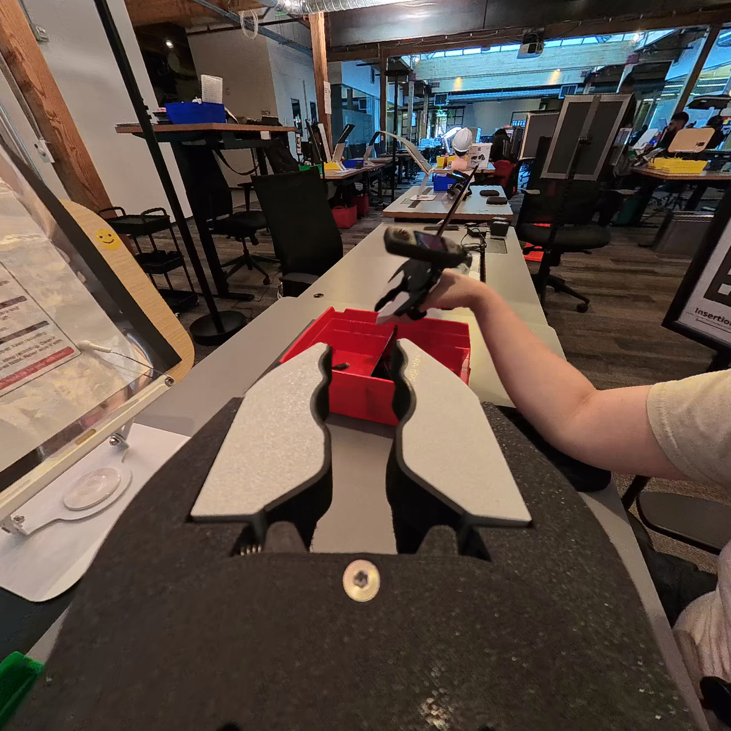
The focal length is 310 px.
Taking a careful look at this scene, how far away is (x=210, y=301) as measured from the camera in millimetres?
2049

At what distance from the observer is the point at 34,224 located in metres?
0.304

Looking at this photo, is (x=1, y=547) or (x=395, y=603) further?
(x=1, y=547)

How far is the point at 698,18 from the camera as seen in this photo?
422.5 cm

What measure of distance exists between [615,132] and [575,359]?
1.123 m

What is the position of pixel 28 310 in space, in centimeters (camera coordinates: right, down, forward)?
(-32.4, -5.3, 29.6)

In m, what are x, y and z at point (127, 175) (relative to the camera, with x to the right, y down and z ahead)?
(-3.367, -2.687, 4.343)

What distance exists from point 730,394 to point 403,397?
417mm

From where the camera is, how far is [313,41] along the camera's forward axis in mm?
4933

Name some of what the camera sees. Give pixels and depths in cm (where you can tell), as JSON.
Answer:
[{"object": "clear acrylic sign stand", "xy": [59, 356]}, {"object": "framed board", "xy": [712, 284], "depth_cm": 63.8}, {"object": "long grey table", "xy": [245, 364], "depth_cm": 66.1}, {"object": "bin", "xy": [367, 387], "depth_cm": 46.1}]

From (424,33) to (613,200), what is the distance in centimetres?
404.0

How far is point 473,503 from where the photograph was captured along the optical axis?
0.065 meters

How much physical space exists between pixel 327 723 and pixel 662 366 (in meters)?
2.455

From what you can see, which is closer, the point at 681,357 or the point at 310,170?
the point at 310,170

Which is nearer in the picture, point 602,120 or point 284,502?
point 284,502

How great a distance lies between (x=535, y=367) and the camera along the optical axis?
46.1 cm

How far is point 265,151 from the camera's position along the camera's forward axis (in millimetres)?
2889

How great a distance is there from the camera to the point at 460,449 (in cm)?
7.8
